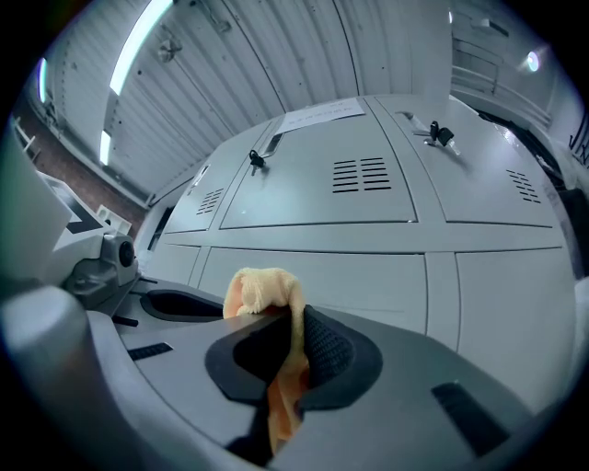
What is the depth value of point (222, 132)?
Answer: Somewhere near 140.9 cm.
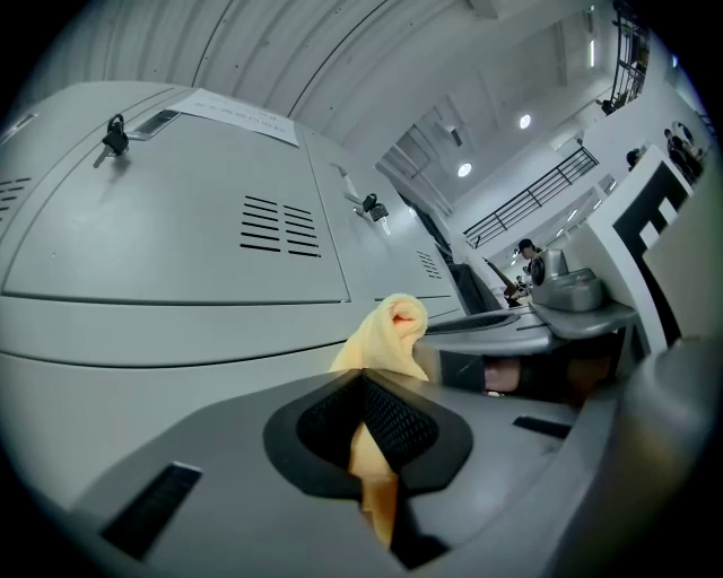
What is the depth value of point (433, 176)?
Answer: Somewhere near 416.0 cm.
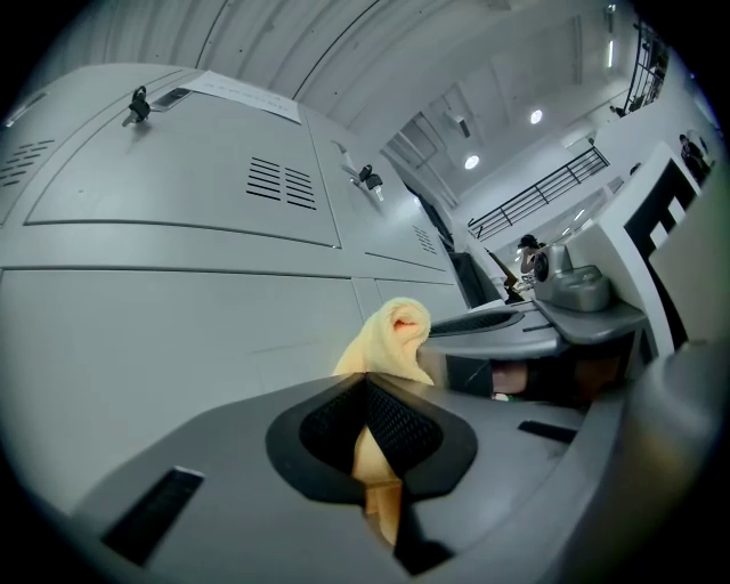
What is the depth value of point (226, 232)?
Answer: Somewhere near 9.1 cm.
